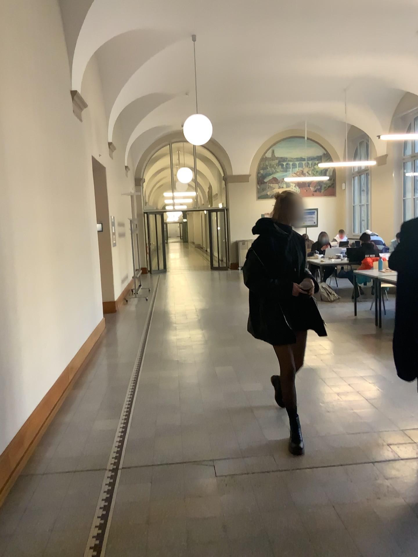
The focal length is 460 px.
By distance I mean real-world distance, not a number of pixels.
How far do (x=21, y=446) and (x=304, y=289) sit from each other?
2.16m

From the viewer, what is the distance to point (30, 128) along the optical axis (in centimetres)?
372

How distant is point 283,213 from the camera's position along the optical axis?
3.32 metres

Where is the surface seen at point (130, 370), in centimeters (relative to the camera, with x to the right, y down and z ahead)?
(-83, 104, 495)

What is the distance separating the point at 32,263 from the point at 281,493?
7.87 ft

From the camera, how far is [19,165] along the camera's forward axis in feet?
11.1

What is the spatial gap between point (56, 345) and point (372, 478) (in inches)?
112

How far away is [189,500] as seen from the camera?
2605 mm

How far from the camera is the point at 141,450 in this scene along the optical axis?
3.20 metres

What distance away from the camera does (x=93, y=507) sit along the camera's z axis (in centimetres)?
258

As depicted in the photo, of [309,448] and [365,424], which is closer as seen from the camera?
[309,448]

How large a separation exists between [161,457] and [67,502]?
68 centimetres

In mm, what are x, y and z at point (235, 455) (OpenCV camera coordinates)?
(180, 1216, 3088)

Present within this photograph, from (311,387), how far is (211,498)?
1884 millimetres

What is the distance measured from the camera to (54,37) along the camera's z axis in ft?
15.1

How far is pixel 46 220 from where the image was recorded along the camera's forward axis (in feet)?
13.3

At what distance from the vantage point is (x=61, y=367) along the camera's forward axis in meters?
4.38

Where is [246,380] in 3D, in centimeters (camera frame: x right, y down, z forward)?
(37, 106, 453)

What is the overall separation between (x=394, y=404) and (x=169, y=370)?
7.28 ft
